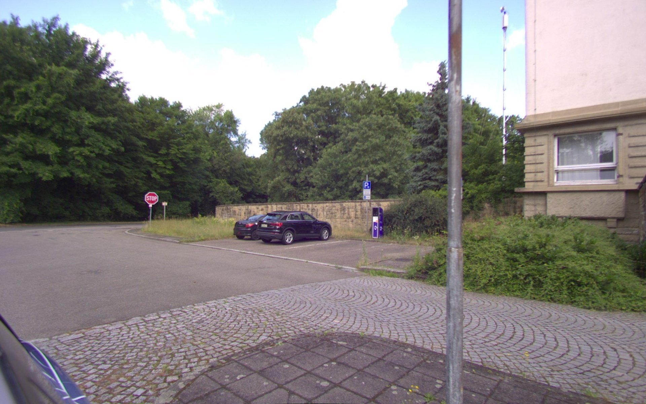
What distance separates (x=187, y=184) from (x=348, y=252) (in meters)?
40.2

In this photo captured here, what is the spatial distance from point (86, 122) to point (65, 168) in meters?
5.14

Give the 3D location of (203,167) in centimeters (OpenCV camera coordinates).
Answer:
(-1718, -487, 5050)

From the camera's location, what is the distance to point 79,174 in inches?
1226

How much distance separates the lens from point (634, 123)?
11.1m

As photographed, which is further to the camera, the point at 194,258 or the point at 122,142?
the point at 122,142

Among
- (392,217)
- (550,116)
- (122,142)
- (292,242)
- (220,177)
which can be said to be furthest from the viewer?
(220,177)

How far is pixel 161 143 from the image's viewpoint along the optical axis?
158 feet

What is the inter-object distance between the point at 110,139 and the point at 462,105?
41.7 meters

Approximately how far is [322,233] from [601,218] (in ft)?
37.7

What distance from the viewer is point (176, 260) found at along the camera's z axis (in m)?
10.6

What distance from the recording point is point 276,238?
15.7m

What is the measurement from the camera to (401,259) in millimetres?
10694

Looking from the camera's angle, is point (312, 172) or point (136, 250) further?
point (312, 172)

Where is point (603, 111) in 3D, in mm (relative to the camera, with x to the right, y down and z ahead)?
(9686, -2934, 11390)

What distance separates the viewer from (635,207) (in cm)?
1103

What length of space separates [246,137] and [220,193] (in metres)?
13.7

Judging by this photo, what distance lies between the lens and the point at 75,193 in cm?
4297

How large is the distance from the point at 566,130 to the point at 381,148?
24870mm

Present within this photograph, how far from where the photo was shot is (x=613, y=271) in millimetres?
6205

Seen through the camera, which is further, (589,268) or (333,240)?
(333,240)

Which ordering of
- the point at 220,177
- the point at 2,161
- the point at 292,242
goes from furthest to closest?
the point at 220,177 → the point at 2,161 → the point at 292,242

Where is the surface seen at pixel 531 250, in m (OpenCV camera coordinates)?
(4.57, 1.04, 7.17)
